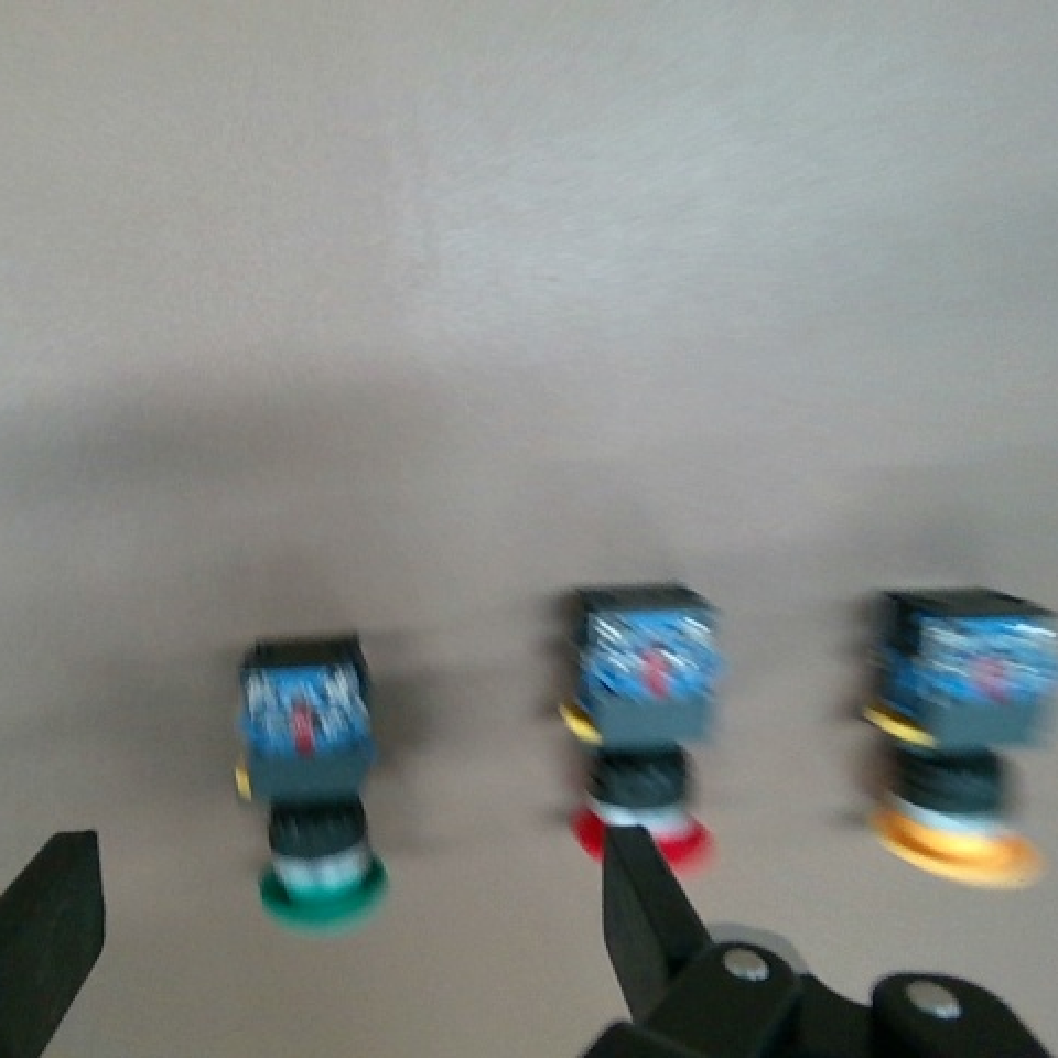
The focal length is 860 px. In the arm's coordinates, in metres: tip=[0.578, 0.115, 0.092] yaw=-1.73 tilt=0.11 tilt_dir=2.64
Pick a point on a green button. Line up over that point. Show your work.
Green button: at (311, 774)
Where the gripper would land: (376, 689)
Error right in the picture ≈ -0.017 m
Error up in the picture ≈ -0.018 m
Picture right, in the arm's axes = (cos(yaw), sin(yaw)) = (cos(-1.73), sin(-1.73)) = (-0.159, -0.987)
Picture up, in the arm's axes = (-sin(yaw), cos(yaw)) = (0.987, -0.159)
Move = error right × picture right + error up × picture up = -0.017 × (-0.159, -0.987) + (-0.018) × (0.987, -0.159) = (-0.015, 0.020) m
Goal = tip + move = (0.578, 0.115) + (-0.015, 0.020) = (0.563, 0.135) m
Length of the move = √((-0.015)² + 0.020²) = 0.025 m
Lined up before moving (within 0.02 m)? 0.025 ≥ 0.02, so no
